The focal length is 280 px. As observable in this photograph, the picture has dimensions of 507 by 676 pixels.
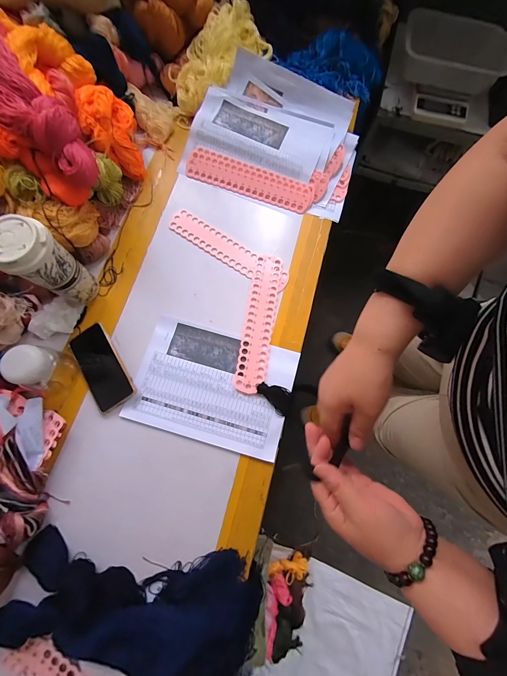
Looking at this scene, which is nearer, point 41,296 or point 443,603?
point 443,603

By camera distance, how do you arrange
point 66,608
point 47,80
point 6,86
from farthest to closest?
point 47,80 > point 6,86 > point 66,608

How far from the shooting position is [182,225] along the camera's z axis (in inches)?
24.27

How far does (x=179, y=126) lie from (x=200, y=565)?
3.111ft

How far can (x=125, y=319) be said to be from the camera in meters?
0.568

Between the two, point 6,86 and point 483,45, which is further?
point 483,45

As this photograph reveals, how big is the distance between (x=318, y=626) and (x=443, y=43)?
6.558ft

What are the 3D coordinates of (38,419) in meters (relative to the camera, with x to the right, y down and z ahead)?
(-0.361, 0.137, 0.462)

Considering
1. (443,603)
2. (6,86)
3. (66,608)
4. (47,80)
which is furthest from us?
(47,80)

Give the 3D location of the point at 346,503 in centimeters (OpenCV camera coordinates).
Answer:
(9.2, 16.4, 27.2)

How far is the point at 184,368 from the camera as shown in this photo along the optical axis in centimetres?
54.2

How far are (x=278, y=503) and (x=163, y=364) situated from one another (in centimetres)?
85.0

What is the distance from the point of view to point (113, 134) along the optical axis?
561mm

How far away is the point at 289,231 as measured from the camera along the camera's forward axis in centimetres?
62.4

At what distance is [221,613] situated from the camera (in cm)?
43.7

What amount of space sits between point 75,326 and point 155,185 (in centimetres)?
36.8

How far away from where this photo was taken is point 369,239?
1362 mm

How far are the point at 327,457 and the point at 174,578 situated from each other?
358mm

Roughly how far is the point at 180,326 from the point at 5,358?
0.913 feet

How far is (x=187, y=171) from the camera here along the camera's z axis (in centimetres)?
64.8

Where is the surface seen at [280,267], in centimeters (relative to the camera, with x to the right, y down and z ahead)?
(5.8, -15.3, 59.6)

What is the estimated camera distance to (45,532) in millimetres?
460

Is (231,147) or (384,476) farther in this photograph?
(384,476)
